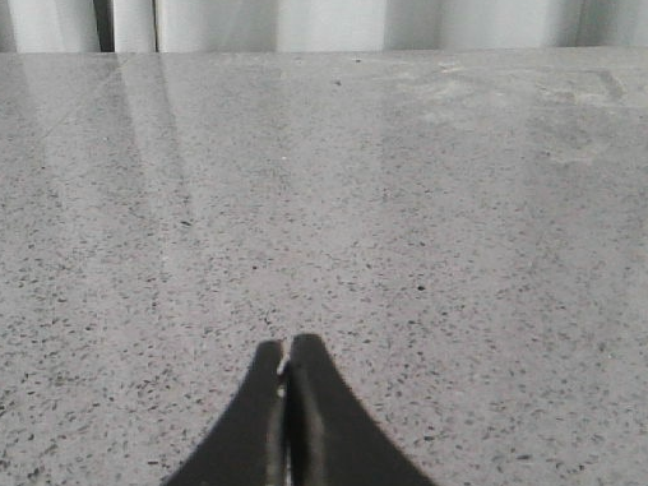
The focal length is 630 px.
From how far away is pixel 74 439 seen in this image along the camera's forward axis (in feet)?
0.66

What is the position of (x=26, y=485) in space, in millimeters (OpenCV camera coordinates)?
(-88, 71, 185)

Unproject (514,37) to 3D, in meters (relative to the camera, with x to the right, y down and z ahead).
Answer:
(0.191, -0.206, 0.637)

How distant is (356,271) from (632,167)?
7.91 inches

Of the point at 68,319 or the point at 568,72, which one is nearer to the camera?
the point at 68,319

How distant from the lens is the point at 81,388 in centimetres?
21.9

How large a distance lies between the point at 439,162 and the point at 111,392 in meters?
0.24

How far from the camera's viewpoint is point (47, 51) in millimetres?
629

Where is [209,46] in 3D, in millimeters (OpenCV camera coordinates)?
(-117, -201, 631)

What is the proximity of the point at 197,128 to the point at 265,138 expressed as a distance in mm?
55

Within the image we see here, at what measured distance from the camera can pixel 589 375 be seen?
22.9 cm

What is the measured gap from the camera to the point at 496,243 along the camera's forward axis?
1.003ft

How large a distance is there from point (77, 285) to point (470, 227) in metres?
0.19

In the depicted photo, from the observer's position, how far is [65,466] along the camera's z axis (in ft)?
0.63

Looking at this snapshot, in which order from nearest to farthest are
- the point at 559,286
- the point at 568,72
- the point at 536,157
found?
1. the point at 559,286
2. the point at 536,157
3. the point at 568,72

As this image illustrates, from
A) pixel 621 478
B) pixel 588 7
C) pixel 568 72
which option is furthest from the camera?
pixel 588 7

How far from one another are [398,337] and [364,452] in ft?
0.56

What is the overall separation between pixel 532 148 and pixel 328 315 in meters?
0.22

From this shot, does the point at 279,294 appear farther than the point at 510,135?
No

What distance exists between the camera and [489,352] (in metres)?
0.24

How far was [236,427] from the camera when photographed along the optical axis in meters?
0.08

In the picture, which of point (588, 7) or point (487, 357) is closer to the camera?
point (487, 357)

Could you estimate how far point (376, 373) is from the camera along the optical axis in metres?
0.23
